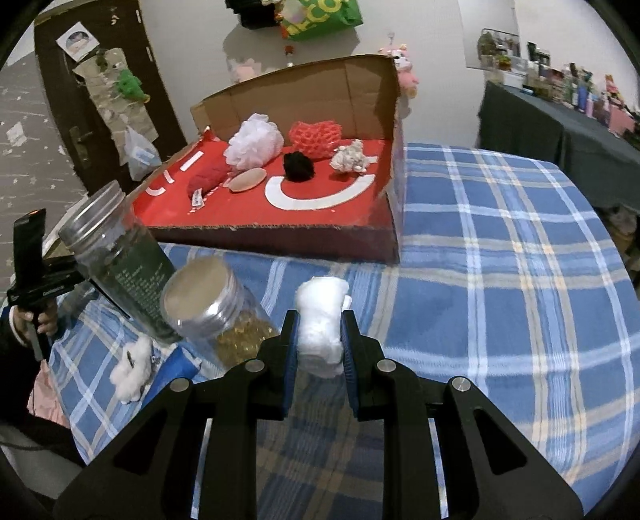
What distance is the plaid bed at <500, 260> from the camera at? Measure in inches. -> ~6.2 inches
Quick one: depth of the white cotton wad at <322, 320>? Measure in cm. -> ~11.0 centimeters
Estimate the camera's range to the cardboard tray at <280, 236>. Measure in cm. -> ~18.4 centimeters
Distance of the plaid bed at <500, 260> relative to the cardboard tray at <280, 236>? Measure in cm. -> ~17.6 centimeters
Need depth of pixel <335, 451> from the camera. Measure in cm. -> ~10.0 centimeters
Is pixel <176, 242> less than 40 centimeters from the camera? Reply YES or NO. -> YES
